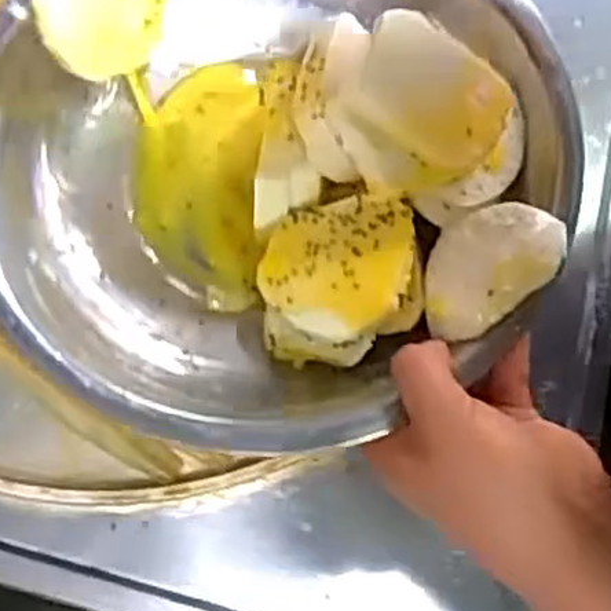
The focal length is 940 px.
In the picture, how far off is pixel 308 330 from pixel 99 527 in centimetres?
23.3

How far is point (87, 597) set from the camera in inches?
22.45

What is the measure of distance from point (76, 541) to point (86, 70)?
295 mm

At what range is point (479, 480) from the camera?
360mm

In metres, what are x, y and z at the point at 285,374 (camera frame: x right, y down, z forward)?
(-0.009, 0.030, 0.430)

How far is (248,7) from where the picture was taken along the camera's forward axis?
47.5cm

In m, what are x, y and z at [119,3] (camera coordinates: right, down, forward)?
(-0.084, -0.136, 0.405)

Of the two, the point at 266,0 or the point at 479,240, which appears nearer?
the point at 479,240

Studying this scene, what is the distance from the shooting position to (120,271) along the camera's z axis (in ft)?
1.491

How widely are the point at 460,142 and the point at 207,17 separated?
159 millimetres

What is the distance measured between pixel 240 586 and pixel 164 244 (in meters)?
0.222

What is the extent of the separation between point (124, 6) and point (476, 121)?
6.52 inches

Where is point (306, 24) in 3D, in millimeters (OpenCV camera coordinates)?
(0, -152, 492)

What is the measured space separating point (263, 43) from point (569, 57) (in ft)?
0.858

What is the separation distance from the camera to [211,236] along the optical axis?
478 mm

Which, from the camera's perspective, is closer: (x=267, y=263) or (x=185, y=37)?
(x=267, y=263)

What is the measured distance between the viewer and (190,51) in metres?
0.487

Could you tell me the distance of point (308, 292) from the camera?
0.424 m

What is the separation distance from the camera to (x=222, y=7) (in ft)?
1.544

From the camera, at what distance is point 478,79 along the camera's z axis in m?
0.407
